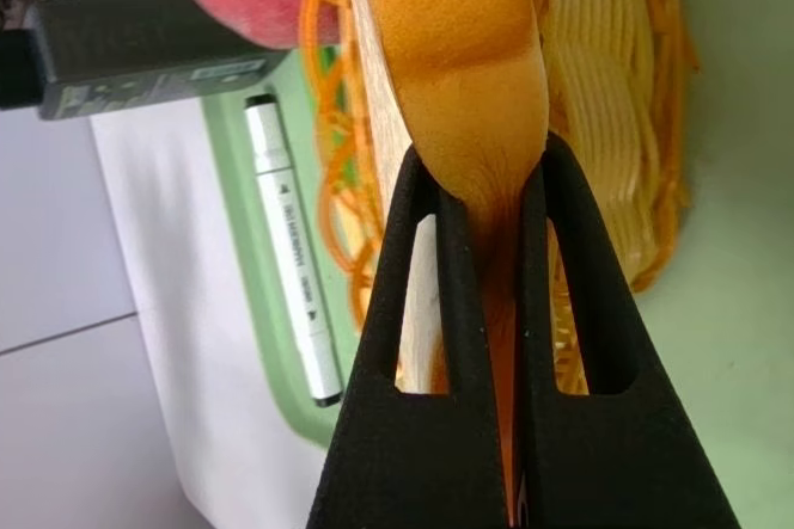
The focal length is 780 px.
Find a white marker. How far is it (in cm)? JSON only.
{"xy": [275, 165], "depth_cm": 36.5}
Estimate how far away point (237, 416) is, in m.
0.557
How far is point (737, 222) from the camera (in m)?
0.171
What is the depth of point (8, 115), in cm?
77.4
